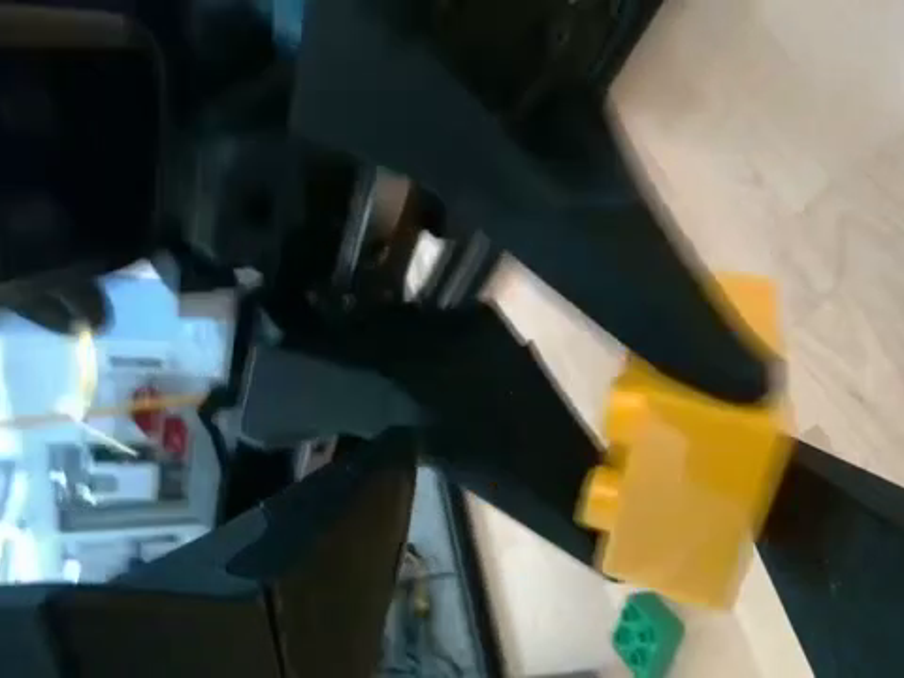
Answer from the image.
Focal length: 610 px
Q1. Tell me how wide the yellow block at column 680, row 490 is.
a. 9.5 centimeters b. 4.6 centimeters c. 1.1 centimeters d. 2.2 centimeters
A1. d. 2.2 centimeters

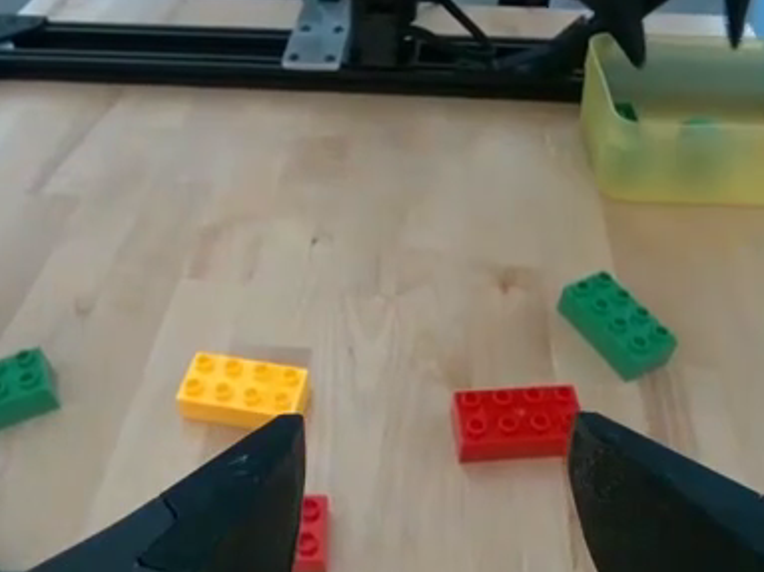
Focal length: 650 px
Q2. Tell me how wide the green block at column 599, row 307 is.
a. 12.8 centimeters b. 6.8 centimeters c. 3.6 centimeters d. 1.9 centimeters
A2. c. 3.6 centimeters

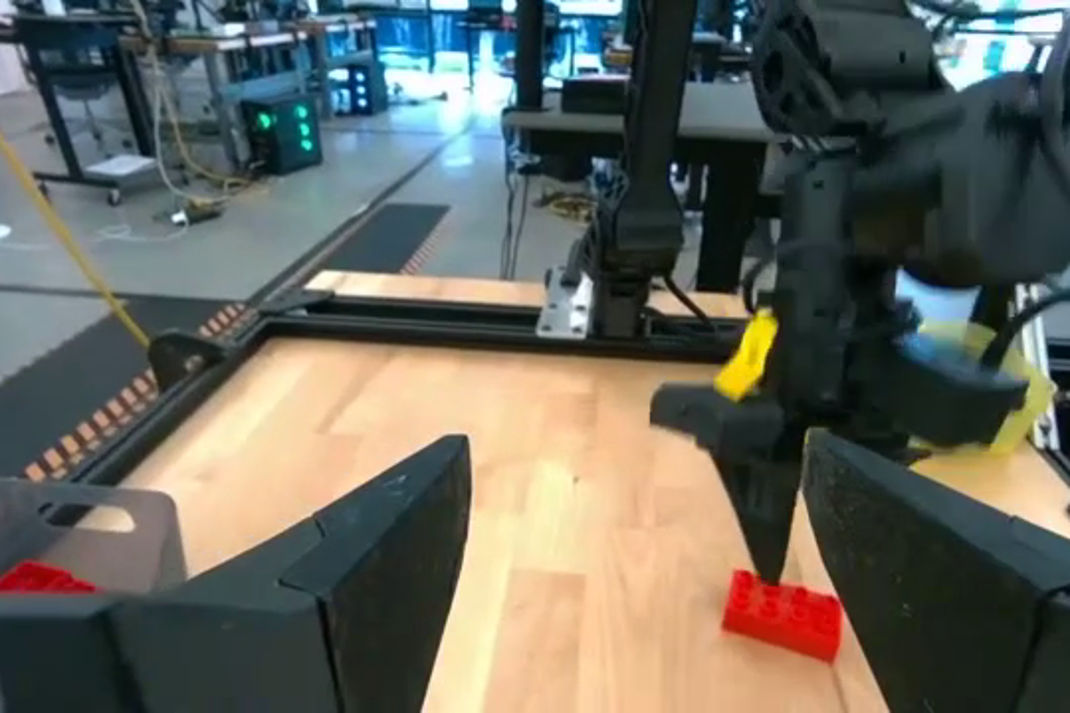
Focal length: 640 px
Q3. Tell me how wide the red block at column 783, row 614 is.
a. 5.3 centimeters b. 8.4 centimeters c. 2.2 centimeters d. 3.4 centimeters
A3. d. 3.4 centimeters

